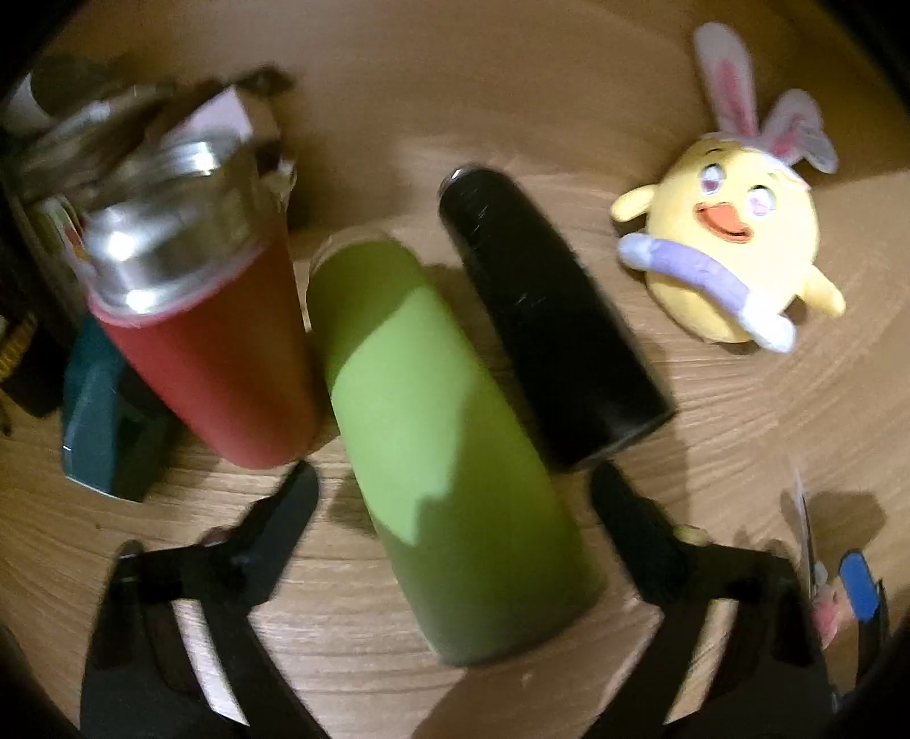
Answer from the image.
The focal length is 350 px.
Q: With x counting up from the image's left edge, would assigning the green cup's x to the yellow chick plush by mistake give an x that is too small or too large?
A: too small
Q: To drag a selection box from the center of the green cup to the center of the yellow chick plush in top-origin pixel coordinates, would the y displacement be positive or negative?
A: negative
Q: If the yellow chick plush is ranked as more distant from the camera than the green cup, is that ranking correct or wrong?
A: correct
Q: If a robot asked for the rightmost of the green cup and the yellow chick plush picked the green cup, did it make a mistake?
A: yes
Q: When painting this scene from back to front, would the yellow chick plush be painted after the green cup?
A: no
